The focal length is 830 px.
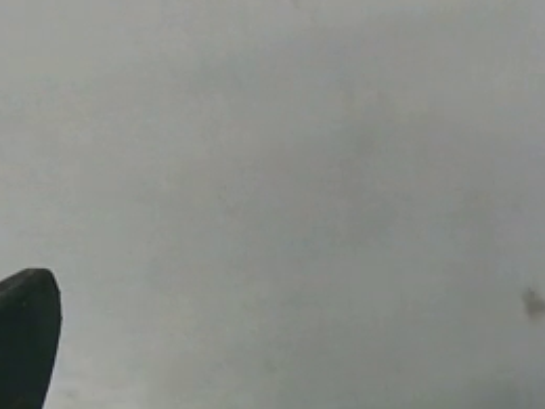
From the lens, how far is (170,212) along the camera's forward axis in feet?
0.88

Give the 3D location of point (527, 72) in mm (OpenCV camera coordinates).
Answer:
(90, -47, 285)

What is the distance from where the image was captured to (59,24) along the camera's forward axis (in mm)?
283

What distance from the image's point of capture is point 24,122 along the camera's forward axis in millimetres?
273

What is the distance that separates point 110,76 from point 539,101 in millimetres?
147

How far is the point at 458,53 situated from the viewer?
11.26 inches

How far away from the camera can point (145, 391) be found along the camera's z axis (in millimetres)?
252

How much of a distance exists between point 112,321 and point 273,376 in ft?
0.17

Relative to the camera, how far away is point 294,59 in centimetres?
28.3

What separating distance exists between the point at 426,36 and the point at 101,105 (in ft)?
0.38

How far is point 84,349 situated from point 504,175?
5.76 inches

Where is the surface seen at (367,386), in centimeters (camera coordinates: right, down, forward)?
(3.0, 5.6, 25.4)

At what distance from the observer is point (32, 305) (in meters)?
0.14

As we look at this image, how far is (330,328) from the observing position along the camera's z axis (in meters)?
0.26

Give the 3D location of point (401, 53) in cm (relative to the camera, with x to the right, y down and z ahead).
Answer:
(4.5, -5.3, 28.5)

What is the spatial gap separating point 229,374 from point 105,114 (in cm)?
9.4

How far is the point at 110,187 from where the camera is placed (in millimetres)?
268

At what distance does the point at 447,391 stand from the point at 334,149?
86 millimetres
